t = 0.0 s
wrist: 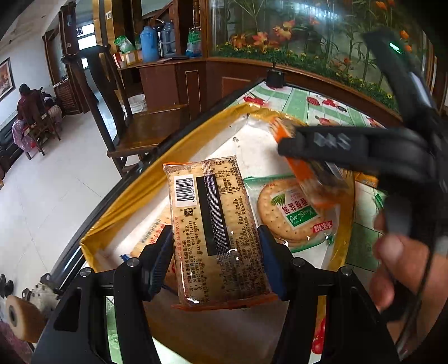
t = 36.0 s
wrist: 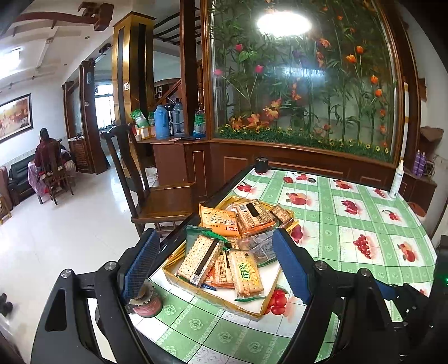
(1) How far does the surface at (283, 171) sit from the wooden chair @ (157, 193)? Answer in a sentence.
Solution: The estimated distance from the surface at (283, 171) to the wooden chair @ (157, 193) is 850 millimeters.
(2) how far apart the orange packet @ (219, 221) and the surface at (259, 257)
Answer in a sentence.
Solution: The 3D distance between the orange packet @ (219, 221) and the surface at (259, 257) comes to 122 millimeters.
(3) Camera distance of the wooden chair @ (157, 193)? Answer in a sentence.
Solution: The wooden chair @ (157, 193) sits 1172 millimeters from the camera.
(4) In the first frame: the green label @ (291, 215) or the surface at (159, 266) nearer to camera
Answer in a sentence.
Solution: Comparing how far the green label @ (291, 215) and the surface at (159, 266) are from the camera, the nearer is the surface at (159, 266).
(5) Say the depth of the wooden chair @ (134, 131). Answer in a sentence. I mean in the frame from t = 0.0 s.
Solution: The depth of the wooden chair @ (134, 131) is 796 millimeters.
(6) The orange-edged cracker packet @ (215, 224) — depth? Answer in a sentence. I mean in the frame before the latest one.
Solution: The orange-edged cracker packet @ (215, 224) is at a depth of 114 millimeters.
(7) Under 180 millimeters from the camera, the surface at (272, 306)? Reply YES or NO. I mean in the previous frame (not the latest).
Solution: YES
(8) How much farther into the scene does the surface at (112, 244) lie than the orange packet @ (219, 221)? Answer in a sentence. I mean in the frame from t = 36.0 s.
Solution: Relative to the orange packet @ (219, 221), the surface at (112, 244) is further back by 931 millimeters.
